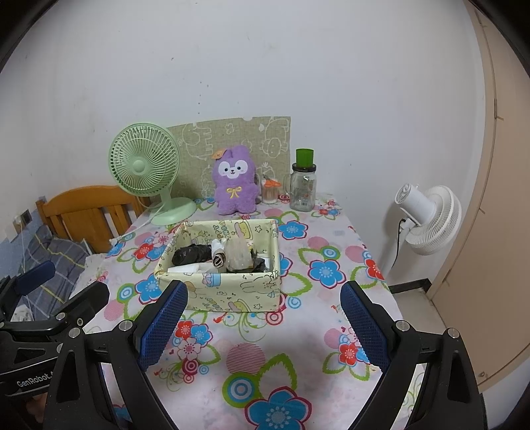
Prompt: How wide does the purple plush bunny at (232,175) measure? Reply in plain English.
Response: Edge to edge, the purple plush bunny at (232,175) spans 13 cm.

Prompt: depth from camera for the white floor fan at (433,212)
Reply in plain English.
Response: The white floor fan at (433,212) has a depth from the camera of 55 cm.

Prompt: Straight-line distance, the white floor fan at (433,212) to the purple plush bunny at (232,175)? Reply in plain English.
Response: The estimated distance from the purple plush bunny at (232,175) to the white floor fan at (433,212) is 72 cm.

Prompt: Could you check which is nearer to the camera, the purple plush bunny at (232,175) or the pale yellow cartoon-print box at (210,291)? Reply in plain English.
Response: Out of the purple plush bunny at (232,175) and the pale yellow cartoon-print box at (210,291), closest to the camera is the pale yellow cartoon-print box.

